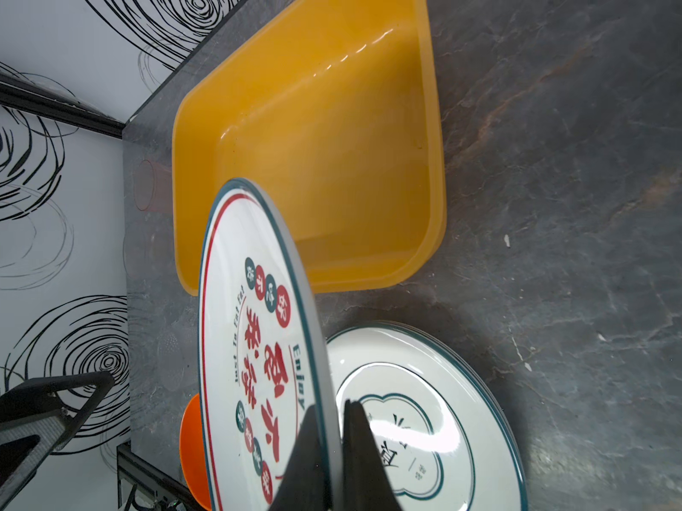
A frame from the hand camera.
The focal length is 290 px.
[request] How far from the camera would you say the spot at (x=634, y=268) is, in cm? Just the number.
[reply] 18.8
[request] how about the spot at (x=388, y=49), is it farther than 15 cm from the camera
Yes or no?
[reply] yes
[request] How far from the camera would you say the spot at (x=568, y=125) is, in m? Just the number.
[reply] 0.207
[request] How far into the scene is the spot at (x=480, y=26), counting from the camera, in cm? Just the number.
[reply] 24.0
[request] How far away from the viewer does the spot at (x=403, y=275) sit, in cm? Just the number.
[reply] 20.0
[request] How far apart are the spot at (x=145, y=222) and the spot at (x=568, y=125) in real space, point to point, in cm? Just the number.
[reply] 70.4
